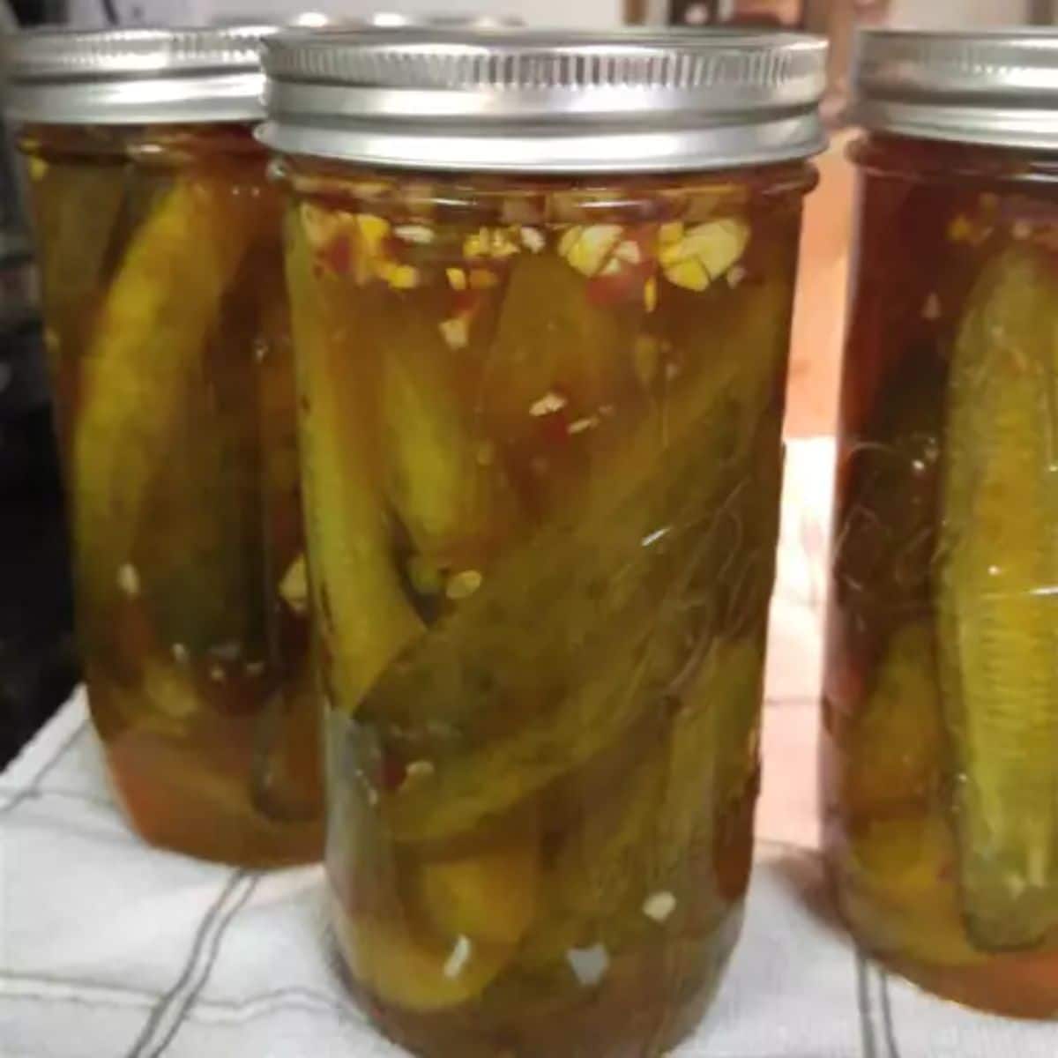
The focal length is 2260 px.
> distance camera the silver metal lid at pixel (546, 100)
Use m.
0.355 meters.
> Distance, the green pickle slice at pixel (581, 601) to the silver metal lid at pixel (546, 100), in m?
0.087 meters.
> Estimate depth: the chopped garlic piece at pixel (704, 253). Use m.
0.375 meters.
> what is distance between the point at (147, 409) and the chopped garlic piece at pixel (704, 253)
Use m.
0.129 meters.
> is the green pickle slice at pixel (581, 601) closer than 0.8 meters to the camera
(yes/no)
Yes.
